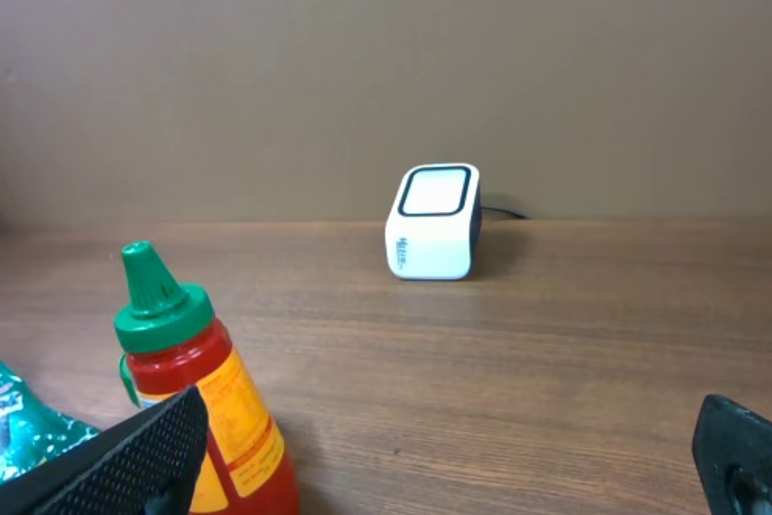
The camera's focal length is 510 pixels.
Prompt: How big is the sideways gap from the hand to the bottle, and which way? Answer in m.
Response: 0.120 left

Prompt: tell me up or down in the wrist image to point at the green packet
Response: down

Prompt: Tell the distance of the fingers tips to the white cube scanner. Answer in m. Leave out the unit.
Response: 0.425

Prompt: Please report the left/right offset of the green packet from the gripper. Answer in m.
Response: 0.310 left

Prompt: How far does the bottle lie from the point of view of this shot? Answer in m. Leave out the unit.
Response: 0.215

